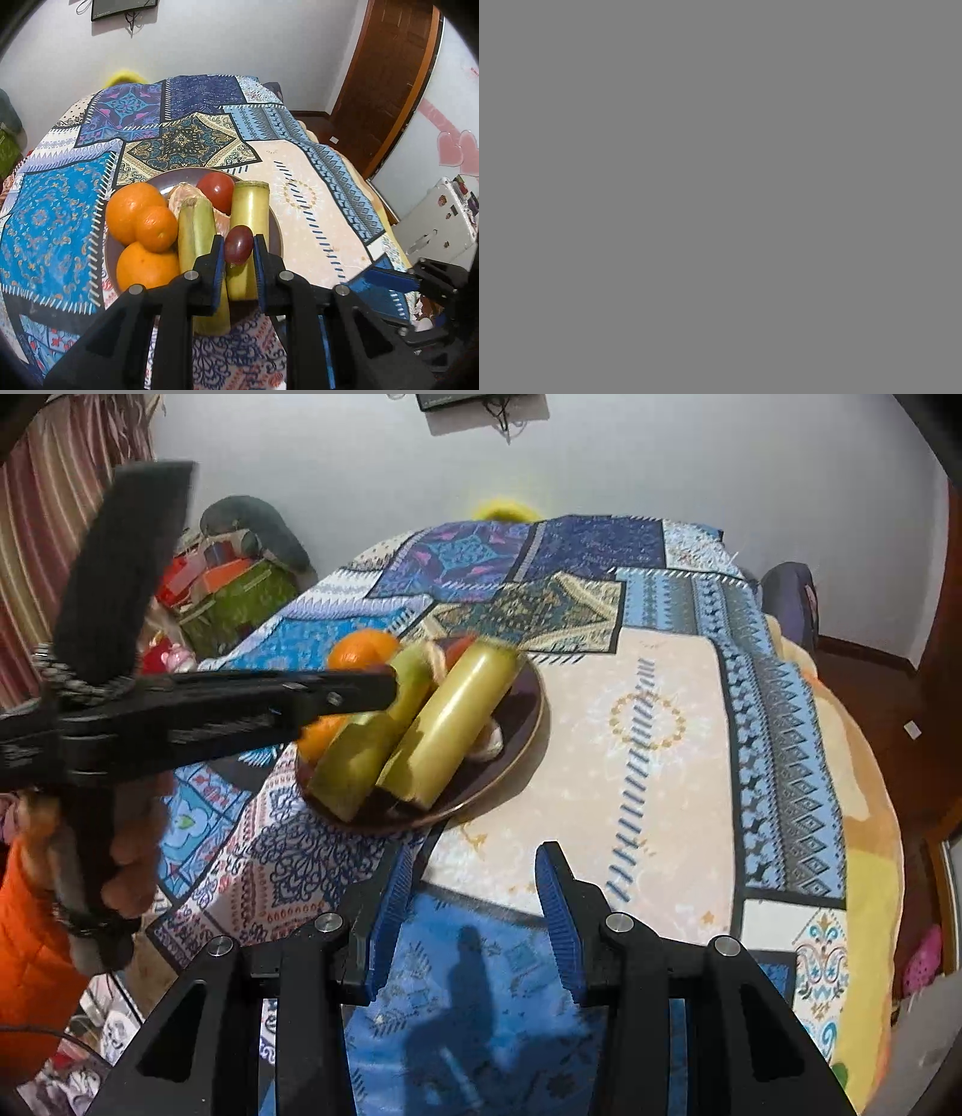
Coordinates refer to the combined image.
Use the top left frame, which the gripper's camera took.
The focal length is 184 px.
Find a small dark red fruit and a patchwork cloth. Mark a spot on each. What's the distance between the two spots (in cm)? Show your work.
Small dark red fruit: pixel (239, 248), depth ~ 11.8 cm
Patchwork cloth: pixel (302, 186), depth ~ 27.1 cm
Offset in the image plane ~ 10.8 cm
Depth offset = 27.1 - 11.8 = 15.3 cm
Distance = sqrt(offset in the image plane**2 + depth offset**2) = sqrt(10.8**2 + 15.3**2) = 18.7 cm
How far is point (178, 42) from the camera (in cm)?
81.0
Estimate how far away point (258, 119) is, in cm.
40.5
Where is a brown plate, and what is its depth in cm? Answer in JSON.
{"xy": [277, 227], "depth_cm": 19.4}
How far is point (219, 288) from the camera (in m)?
0.079
